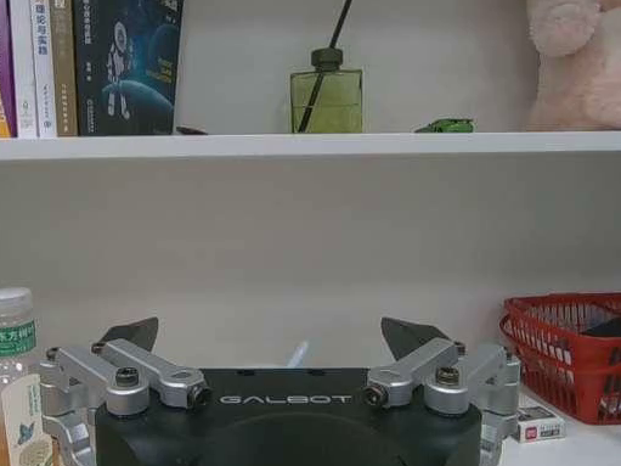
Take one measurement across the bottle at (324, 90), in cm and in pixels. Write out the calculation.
Physical size ≈ 8.7 cm
Opposite edges: (290, 91), (361, 90)
Apparent size = √((361 - 290)² + (91 - 90)²) = 71 px
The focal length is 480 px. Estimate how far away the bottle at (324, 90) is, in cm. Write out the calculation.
Distance from the camera = focal length · physical size / apparent size = 480 · 8.7 / 71 = 58.8 cm
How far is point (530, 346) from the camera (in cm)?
63.2
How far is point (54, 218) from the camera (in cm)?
64.6
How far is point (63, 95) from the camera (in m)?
0.448
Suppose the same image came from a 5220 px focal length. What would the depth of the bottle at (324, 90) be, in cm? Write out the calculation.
Distance from the camera = focal length · physical size / apparent size = 5220 · 8.7 / 71 = 639.6 cm
